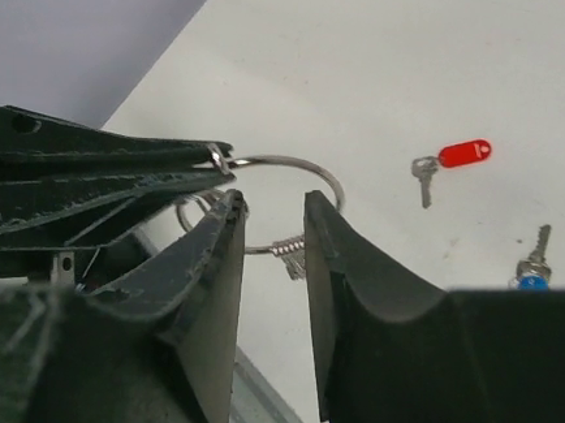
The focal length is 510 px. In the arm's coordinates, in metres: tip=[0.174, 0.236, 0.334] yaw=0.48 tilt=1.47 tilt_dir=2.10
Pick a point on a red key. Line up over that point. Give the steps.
Red key: at (473, 151)
Spot straight below the gripper: (483, 366)
Error right in the picture ≈ 0.029 m
Error up in the picture ≈ 0.183 m
Picture right, in the arm's axes = (cos(yaw), sin(yaw)) = (cos(0.48), sin(0.48)) = (0.887, 0.462)
Picture up, in the arm's axes = (-sin(yaw), cos(yaw)) = (-0.462, 0.887)
Move = error right × picture right + error up × picture up = 0.029 × (0.887, 0.462) + 0.183 × (-0.462, 0.887) = (-0.059, 0.176) m
Goal = tip + move = (0.174, 0.236) + (-0.059, 0.176) = (0.115, 0.412) m
Distance to move = √((-0.059)² + 0.176²) = 0.186 m
Lined up to begin with (within 0.02 m)? 0.186 ≥ 0.02, so no
